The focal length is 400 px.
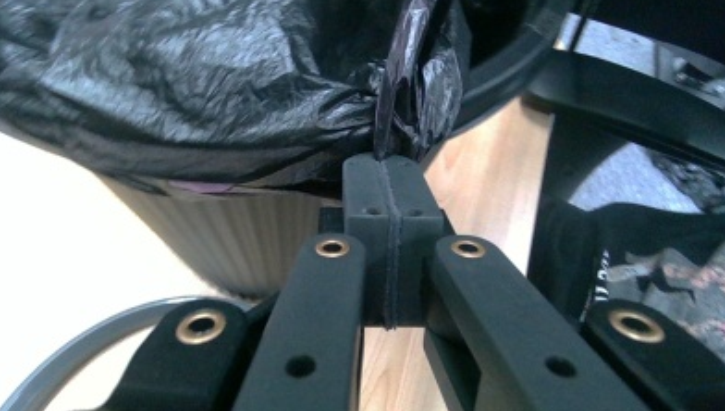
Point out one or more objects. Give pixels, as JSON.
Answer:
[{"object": "bag", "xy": [405, 117]}]

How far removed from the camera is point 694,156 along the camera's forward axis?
456mm

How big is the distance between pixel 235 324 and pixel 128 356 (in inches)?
12.09

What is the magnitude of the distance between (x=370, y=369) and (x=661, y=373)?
0.292 meters

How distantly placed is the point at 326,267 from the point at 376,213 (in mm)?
22

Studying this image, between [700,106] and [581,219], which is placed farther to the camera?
[700,106]

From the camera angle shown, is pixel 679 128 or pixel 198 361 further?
pixel 679 128

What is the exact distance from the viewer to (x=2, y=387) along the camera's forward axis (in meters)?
0.284

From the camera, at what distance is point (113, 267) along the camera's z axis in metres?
0.332

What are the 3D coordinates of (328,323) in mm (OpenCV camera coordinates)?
(-5, 18, 61)

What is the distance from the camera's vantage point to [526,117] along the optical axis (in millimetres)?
471

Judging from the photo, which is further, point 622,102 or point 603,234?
point 622,102

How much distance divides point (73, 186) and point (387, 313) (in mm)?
380

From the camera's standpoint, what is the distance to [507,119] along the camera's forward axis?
46.6cm

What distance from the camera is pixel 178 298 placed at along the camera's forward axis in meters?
0.329

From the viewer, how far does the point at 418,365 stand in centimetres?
33.1

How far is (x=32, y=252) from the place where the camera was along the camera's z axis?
328 mm

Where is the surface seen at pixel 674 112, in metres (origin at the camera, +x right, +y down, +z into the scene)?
(0.358, -0.107, 0.464)
